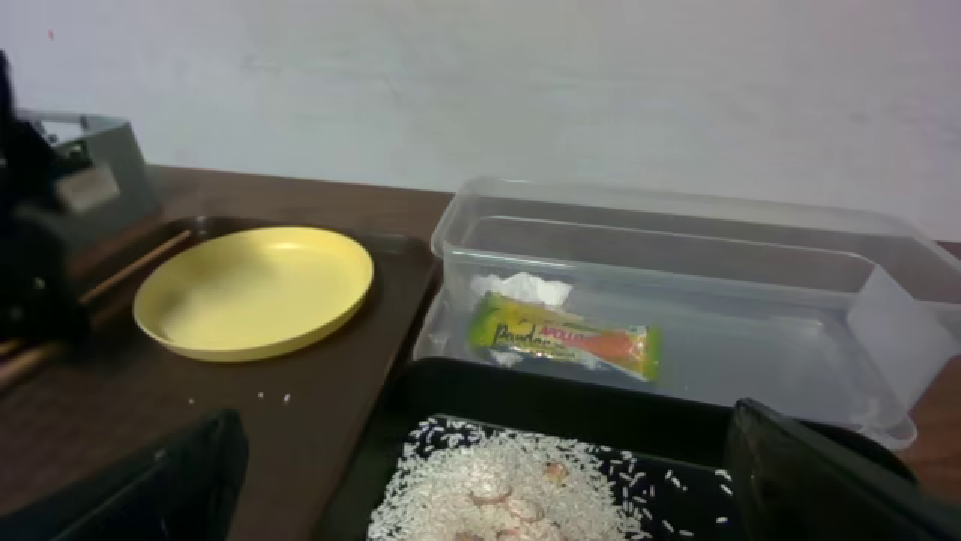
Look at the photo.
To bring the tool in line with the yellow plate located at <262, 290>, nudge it left.
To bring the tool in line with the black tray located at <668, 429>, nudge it right.
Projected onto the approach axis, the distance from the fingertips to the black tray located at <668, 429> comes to 142 millimeters.
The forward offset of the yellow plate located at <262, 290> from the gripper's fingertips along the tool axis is 301 millimeters.
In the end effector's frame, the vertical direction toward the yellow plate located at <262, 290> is down.
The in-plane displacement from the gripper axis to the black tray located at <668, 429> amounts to 109 millimeters right and 127 millimeters down.
